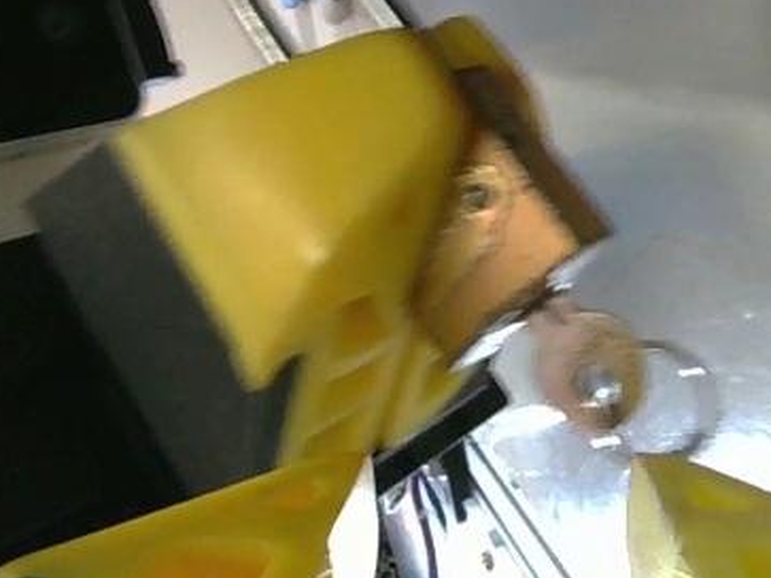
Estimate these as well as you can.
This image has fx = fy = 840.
The up/down offset of the brass padlock near <504, 226> from the tool axis, in the end effector's frame, is 2.7 centimeters up.
Along the gripper's pointing direction, the brass padlock near <504, 226> lies ahead of the fingertips by 1.5 centimeters.
